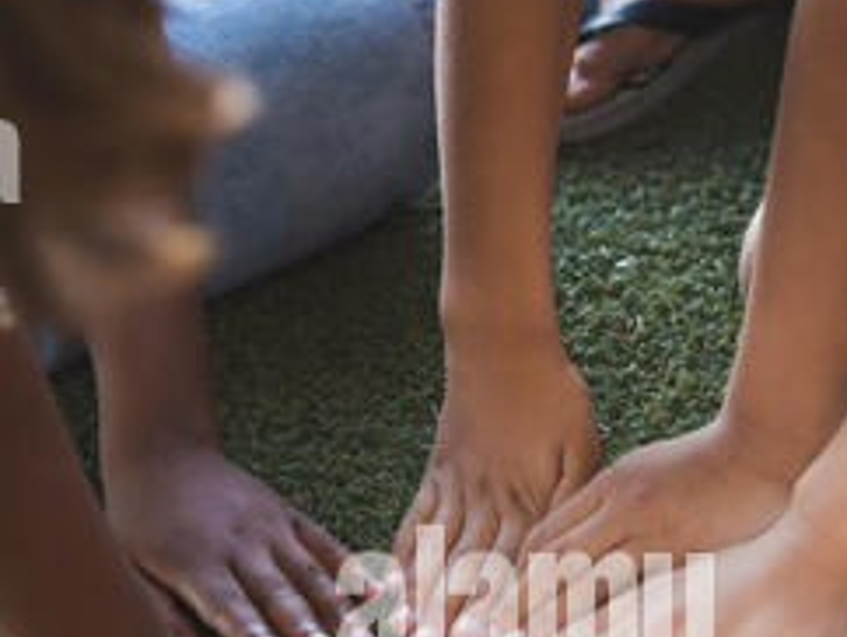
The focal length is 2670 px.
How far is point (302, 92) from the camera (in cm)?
118.5
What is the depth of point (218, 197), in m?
1.167
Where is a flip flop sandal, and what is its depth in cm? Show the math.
Location: (656, 19)
Edge pixels: (565, 141), (691, 1)
Apparent span = sqrt((691 - 565)**2 + (141 - 1)**2) = 188 px
Real span ~ 9.0 cm
Depth = focal length * real span / apparent span = 2670 * 9.0 / 188 = 127.8 cm
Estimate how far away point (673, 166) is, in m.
1.250
